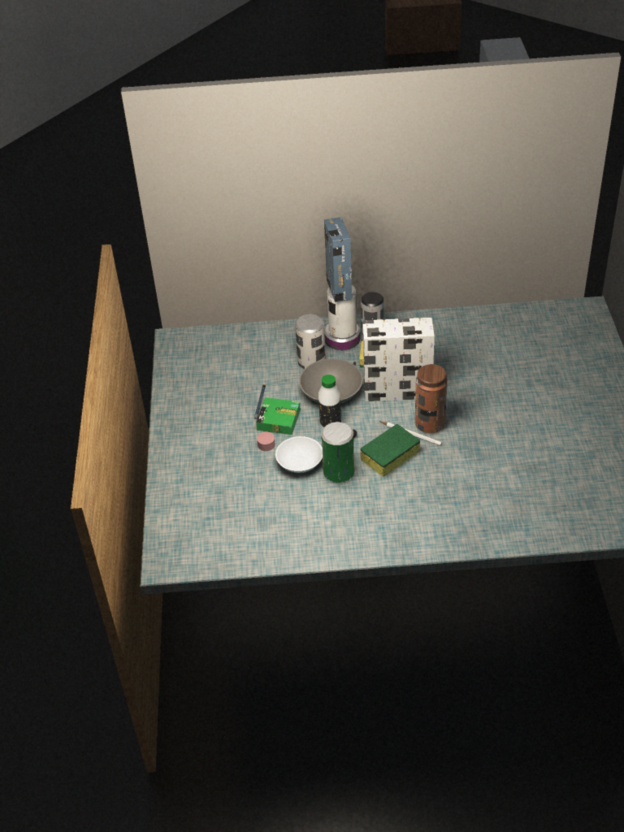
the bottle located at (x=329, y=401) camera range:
2.44 metres.
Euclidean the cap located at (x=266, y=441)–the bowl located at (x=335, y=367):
0.28 metres.
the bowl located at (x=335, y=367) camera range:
2.63 metres.
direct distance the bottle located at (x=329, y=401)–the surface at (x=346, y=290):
0.28 metres.
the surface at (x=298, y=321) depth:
2.60 metres.
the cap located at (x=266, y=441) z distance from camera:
2.47 metres.
